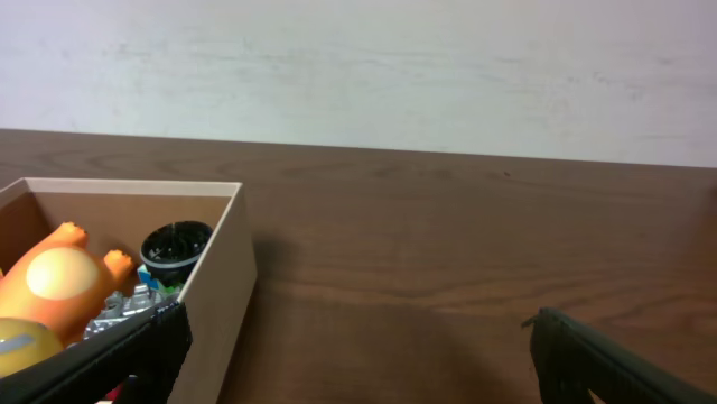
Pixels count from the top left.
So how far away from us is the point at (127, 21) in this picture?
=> 0.547m from the camera.
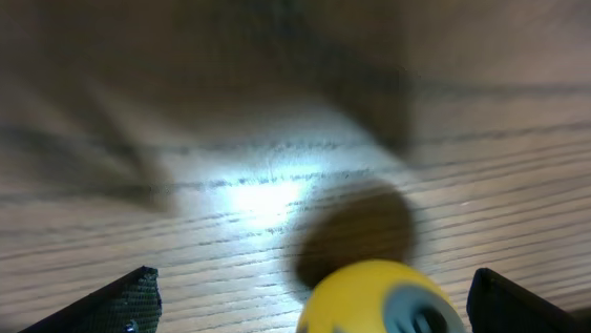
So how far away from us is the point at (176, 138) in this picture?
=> 0.106m from the camera.
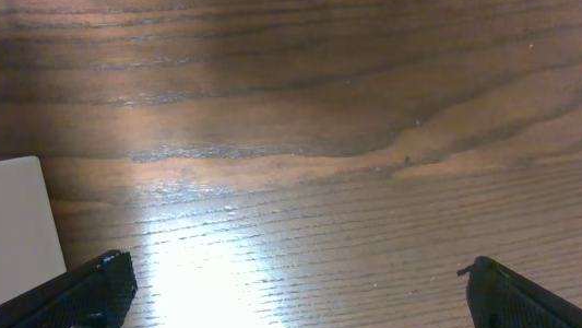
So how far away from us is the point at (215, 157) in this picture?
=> 0.171m from the camera.
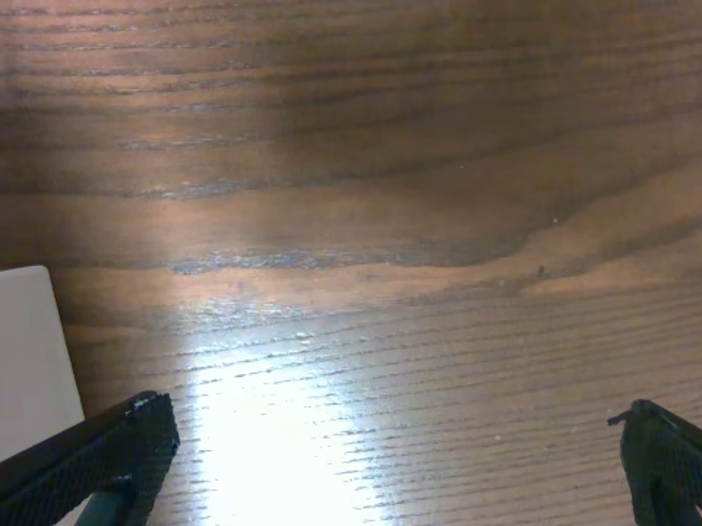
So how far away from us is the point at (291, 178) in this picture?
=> 0.170m from the camera.
